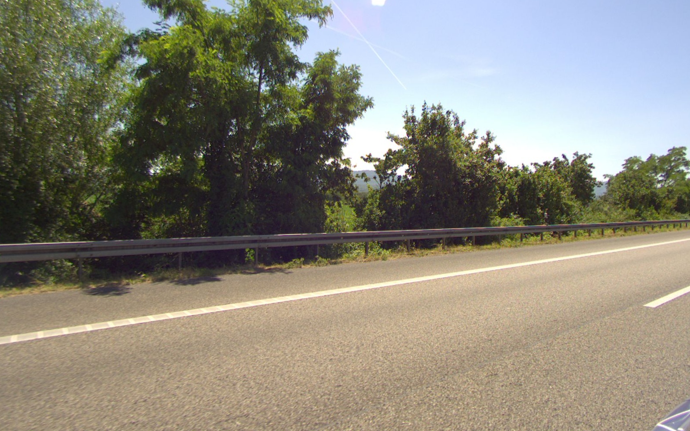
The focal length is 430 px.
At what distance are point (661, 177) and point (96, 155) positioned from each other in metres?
68.4

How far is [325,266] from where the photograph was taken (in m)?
10.9

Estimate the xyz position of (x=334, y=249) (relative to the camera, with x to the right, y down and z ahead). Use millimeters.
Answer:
(-397, 1182, 15388)

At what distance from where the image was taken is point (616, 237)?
2298 cm

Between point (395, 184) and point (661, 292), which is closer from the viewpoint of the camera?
point (661, 292)

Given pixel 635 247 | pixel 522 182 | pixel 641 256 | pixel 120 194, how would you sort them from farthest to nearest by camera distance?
1. pixel 522 182
2. pixel 635 247
3. pixel 641 256
4. pixel 120 194

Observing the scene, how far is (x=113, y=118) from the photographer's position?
15.8 m

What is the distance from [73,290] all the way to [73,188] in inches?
382

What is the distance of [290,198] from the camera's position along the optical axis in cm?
1635

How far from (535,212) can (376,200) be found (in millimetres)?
12821

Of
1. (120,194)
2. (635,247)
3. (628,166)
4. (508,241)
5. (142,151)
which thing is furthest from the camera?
(628,166)

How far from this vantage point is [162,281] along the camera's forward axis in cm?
824

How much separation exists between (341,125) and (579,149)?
31670 mm

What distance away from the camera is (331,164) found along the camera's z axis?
572 inches

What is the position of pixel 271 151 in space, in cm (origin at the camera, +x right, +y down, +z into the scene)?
(-271, -226, 1571)

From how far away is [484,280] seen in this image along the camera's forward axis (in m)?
9.01

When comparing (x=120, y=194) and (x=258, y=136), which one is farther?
(x=258, y=136)

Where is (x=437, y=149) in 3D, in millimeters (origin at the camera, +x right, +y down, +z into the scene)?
(4126, -2855, 19459)

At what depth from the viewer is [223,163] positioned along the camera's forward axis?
1272 centimetres

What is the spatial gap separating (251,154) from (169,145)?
2838 mm

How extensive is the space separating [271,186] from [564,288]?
351 inches

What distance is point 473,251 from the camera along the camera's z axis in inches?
604

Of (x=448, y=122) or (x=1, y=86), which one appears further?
(x=448, y=122)
